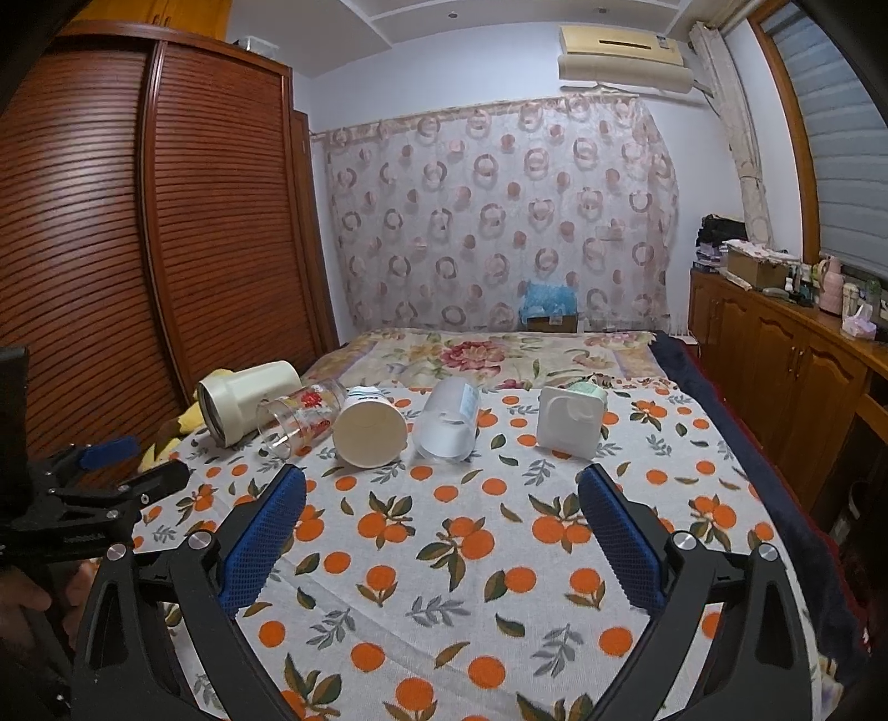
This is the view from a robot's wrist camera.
Prompt: What width must the gripper clear to close on the white paper cup at (368, 429)?
1) 12.3 cm 2) 7.0 cm 3) 4.0 cm 4) 21.7 cm
Response: 2)

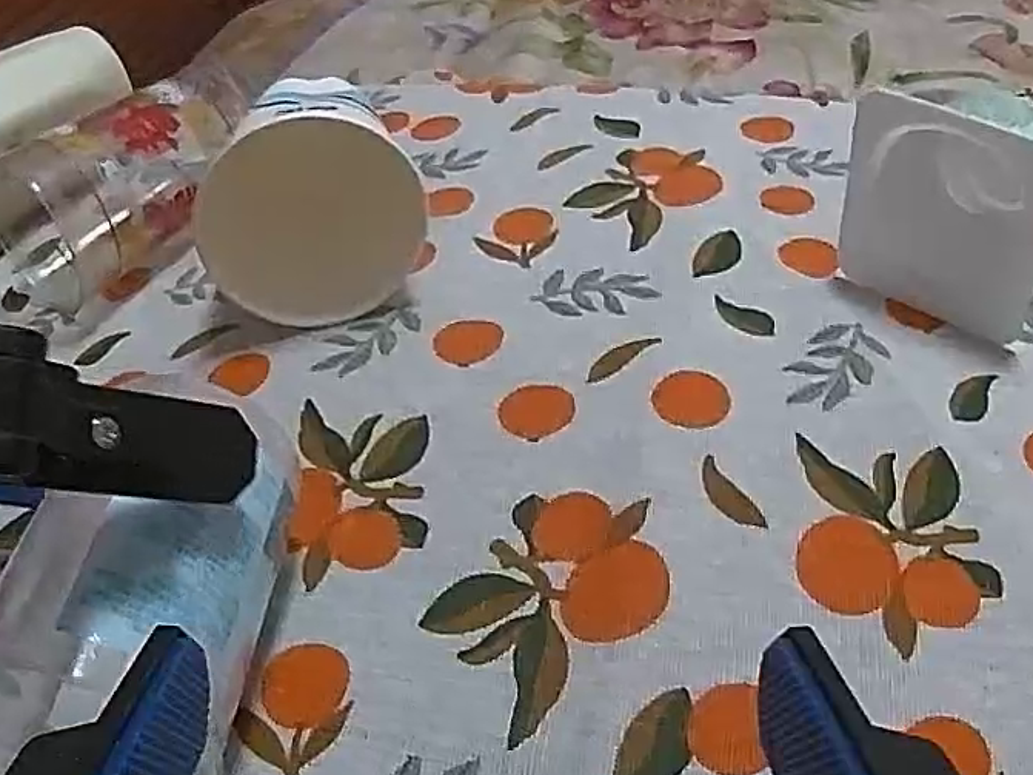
Prompt: What width must the gripper clear to close on the paper cup at (313, 210)?
1) 1.7 cm 2) 4.3 cm 3) 2.7 cm 4) 6.8 cm
Response: 4)

